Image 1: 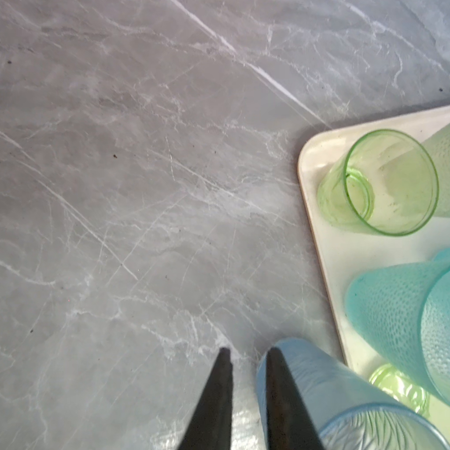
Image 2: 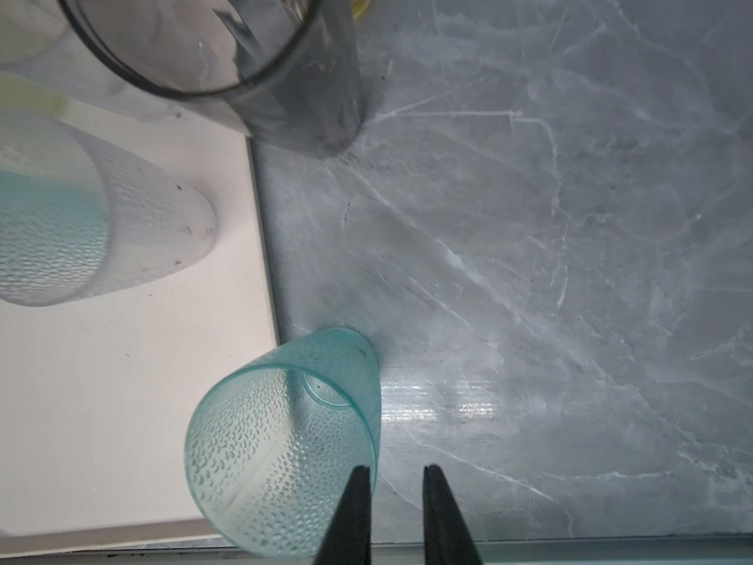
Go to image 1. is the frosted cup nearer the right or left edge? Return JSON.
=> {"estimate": "right"}
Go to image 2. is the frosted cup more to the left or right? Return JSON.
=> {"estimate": "left"}
